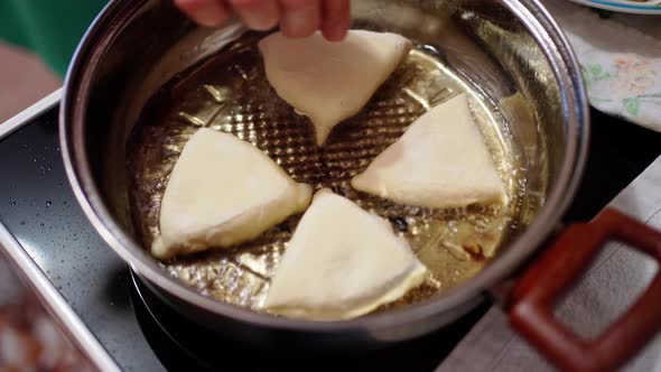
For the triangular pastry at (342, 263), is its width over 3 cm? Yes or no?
yes
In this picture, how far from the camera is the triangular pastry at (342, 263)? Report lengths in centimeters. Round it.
roughly 43 cm
